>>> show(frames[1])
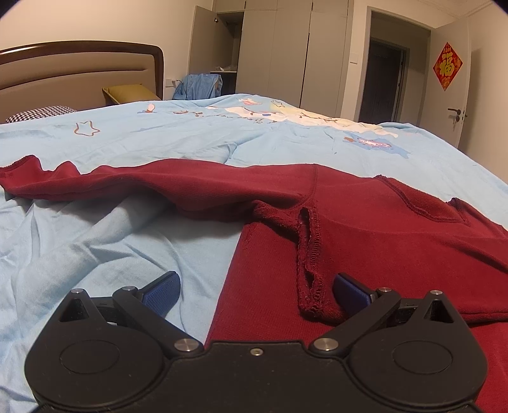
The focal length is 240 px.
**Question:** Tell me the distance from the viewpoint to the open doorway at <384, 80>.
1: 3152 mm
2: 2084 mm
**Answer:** 1

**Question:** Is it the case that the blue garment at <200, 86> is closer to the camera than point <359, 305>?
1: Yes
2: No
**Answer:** 2

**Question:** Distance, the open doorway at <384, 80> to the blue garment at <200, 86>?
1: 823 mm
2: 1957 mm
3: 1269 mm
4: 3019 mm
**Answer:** 4

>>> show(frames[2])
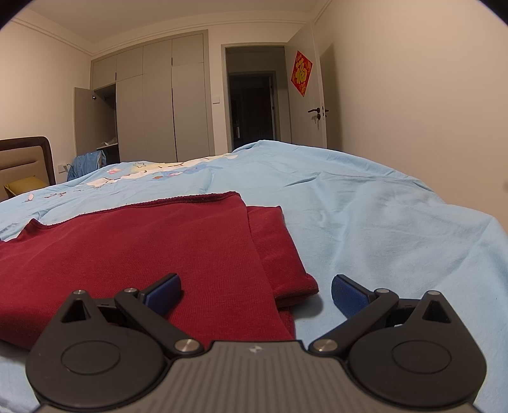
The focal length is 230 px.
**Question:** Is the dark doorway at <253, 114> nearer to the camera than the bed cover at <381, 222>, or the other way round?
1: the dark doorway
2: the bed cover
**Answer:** 2

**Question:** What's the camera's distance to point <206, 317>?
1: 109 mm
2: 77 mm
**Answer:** 1

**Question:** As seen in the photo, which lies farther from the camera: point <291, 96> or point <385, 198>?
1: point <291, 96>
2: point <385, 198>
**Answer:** 1

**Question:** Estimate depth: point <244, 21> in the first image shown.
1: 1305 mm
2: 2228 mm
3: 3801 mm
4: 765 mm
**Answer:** 2

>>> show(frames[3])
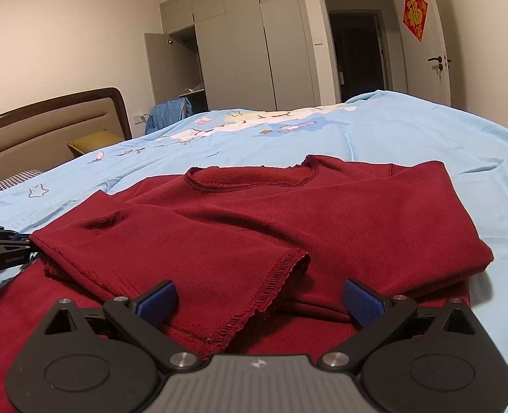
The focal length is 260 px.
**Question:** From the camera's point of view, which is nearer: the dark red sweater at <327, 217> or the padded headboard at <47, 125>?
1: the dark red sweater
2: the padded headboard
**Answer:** 1

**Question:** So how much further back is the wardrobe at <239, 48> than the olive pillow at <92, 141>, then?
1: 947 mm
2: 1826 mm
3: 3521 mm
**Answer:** 1

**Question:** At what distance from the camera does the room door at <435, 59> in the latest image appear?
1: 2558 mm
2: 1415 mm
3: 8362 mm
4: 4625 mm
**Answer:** 2

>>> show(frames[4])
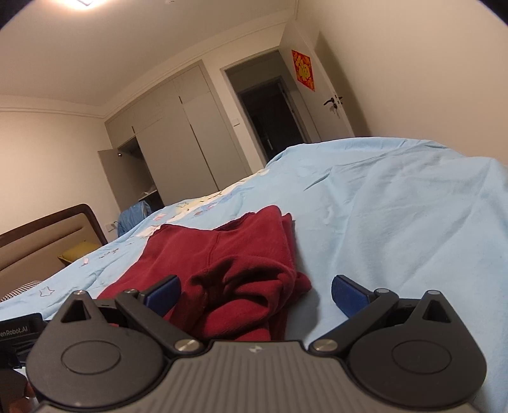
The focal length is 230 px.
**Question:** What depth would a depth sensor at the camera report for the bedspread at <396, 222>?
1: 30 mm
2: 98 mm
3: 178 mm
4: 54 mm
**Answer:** 3

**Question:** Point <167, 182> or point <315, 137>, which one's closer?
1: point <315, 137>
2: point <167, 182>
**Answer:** 2

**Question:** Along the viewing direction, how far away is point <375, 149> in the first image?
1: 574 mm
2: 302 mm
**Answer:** 1

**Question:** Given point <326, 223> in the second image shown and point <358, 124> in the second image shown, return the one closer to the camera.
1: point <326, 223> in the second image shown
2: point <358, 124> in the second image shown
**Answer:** 1

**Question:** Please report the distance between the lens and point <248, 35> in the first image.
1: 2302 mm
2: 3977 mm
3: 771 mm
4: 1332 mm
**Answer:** 1

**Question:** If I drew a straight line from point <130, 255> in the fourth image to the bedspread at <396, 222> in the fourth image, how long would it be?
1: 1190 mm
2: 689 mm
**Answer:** 2

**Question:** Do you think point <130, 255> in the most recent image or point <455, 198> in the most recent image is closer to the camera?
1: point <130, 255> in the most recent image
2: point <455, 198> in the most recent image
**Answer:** 2

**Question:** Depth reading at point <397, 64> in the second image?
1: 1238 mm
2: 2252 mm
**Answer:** 1

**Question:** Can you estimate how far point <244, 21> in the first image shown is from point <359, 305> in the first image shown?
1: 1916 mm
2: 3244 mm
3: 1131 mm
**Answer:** 2

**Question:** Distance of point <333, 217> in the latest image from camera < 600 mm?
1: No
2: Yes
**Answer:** 2

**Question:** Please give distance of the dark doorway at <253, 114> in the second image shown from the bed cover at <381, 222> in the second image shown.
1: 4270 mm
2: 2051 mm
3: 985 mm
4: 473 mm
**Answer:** 1

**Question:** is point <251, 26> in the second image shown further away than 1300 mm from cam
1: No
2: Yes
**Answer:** 2

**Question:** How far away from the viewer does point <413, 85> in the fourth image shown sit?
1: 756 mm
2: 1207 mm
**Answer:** 2

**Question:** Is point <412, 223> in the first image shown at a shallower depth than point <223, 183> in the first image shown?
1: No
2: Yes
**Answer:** 1

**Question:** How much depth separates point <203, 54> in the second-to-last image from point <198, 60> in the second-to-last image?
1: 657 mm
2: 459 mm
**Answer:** 1

